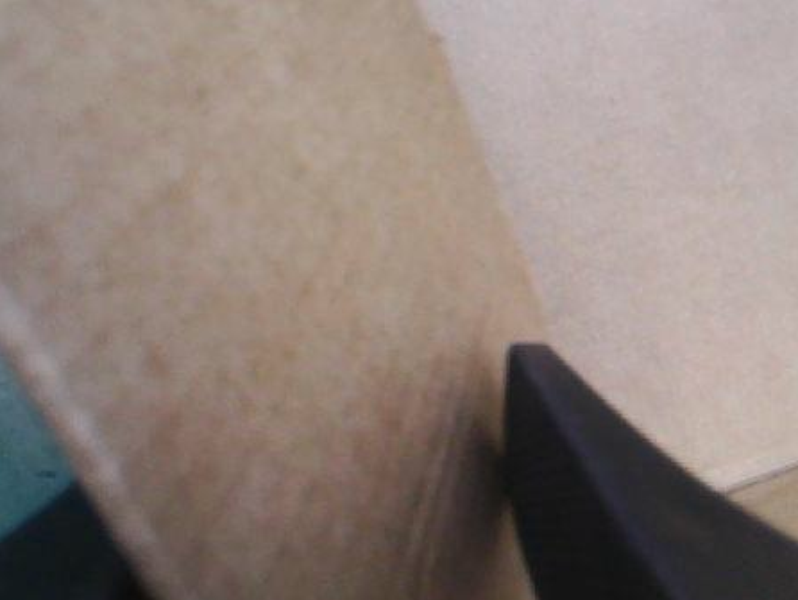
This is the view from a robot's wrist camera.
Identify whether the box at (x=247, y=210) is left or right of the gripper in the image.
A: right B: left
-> B
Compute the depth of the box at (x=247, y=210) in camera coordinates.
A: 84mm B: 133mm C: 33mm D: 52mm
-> A
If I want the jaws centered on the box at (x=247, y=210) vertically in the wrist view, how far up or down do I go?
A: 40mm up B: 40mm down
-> A
